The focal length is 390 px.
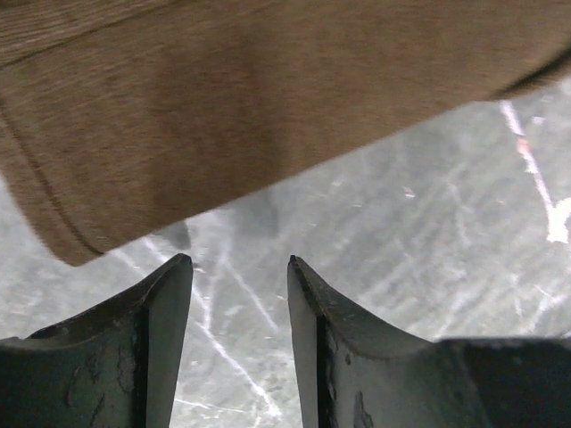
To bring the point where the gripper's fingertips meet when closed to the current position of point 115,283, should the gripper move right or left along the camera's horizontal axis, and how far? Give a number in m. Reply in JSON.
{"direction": "left", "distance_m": 0.052}

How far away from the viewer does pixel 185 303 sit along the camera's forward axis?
13.7 cm

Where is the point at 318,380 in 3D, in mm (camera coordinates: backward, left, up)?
(-84, -7, -36)

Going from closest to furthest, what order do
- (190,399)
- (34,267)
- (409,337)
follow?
(409,337), (34,267), (190,399)

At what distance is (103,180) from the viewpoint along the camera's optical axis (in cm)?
10.8

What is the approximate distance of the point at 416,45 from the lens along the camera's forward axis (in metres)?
0.114

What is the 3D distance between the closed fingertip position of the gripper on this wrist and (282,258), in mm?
29

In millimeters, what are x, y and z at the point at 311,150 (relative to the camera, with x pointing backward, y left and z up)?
(-121, -8, 20)

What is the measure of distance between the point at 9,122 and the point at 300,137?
0.080m

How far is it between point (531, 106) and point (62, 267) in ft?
0.644

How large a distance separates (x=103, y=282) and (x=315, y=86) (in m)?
0.113

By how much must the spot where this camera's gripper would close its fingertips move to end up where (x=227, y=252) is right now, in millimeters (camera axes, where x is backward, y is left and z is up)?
(-13, 6, 2)

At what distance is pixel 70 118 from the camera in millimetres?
98

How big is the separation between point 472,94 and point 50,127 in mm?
127

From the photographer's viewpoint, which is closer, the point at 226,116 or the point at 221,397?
the point at 226,116

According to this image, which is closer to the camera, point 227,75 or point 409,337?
point 409,337

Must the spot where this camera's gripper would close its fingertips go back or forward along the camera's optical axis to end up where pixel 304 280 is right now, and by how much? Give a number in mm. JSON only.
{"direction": "back", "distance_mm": 36}

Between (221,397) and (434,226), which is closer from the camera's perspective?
(434,226)

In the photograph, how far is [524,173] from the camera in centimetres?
18.3

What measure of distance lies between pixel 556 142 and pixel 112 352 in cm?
19.4

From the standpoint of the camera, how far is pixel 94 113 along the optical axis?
9.9 centimetres

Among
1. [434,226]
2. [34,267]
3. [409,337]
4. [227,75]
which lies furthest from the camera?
[434,226]

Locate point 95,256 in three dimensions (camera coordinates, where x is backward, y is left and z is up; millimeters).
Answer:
(-119, 61, -14)

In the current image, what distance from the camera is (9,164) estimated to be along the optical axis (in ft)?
0.328

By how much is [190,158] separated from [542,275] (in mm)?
224

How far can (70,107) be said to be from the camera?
0.097m

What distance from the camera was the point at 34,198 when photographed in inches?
4.12
